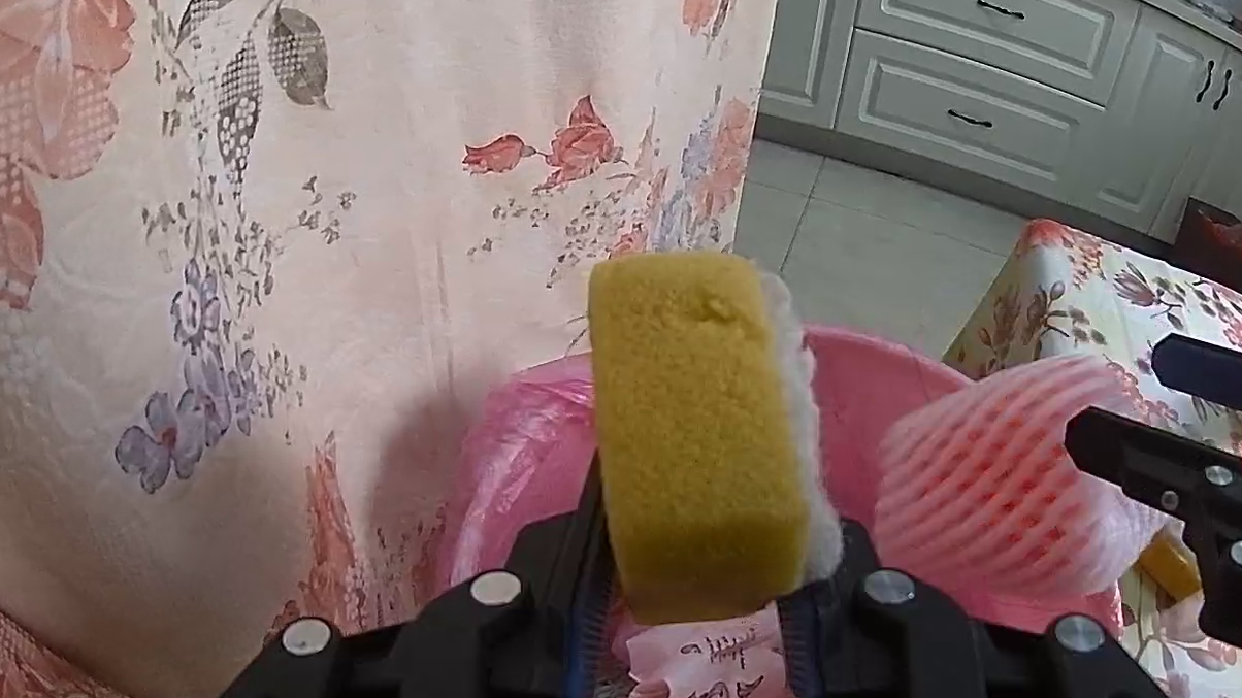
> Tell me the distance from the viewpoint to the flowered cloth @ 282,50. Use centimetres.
Estimated at 12.9 cm.
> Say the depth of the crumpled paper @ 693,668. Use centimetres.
Estimated at 23.4 cm.
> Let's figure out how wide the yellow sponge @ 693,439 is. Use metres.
It's about 0.029 m across.
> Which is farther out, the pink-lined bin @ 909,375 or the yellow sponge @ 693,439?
It would be the pink-lined bin.
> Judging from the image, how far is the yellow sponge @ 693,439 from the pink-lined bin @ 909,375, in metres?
~0.213 m
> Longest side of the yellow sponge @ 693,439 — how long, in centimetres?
It's 5.3 cm long.
